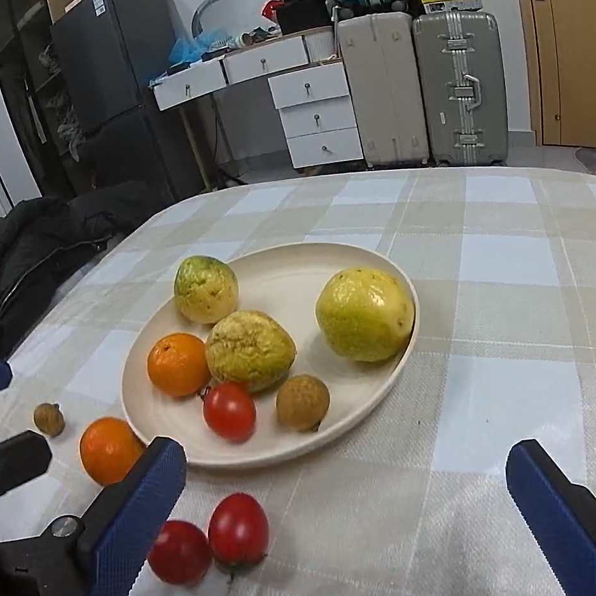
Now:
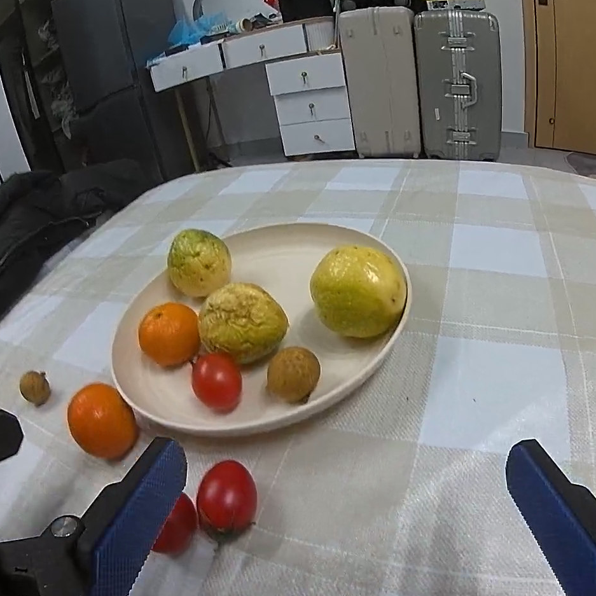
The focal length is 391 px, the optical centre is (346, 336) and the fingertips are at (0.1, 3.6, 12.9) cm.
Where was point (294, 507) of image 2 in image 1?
[306, 539]
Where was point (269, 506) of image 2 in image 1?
[281, 538]
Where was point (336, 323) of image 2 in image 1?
[344, 349]
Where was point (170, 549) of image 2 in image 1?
[184, 580]
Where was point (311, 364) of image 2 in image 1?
[320, 392]
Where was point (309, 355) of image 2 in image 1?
[317, 383]
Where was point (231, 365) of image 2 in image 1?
[242, 393]
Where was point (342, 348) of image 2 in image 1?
[352, 373]
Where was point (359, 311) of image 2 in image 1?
[365, 336]
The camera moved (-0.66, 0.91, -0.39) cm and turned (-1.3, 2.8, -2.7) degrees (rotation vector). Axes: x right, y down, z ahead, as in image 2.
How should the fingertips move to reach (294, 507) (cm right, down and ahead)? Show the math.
In image 1: (306, 539)
Lens distortion: too large to triangulate
Depth ≈ 16.5 cm
Right of the camera ≈ -2.4 cm
Down from the camera ≈ 7.8 cm
Offset = (right, down, depth) - fingertips = (-2.4, 7.8, 16.5) - (0.1, 3.6, 12.9) = (-2.5, 4.2, 3.6) cm
Would the fingertips close on that exact spot? no
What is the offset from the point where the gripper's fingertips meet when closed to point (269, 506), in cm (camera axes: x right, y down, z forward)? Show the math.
In image 1: (281, 538)
Lens distortion: too large to triangulate
Depth ≈ 16.7 cm
Right of the camera ≈ -3.6 cm
Down from the camera ≈ 7.9 cm
Offset = (right, down, depth) - fingertips = (-3.6, 7.9, 16.7) - (0.1, 3.6, 12.9) = (-3.7, 4.3, 3.8) cm
Would the fingertips close on that exact spot? no
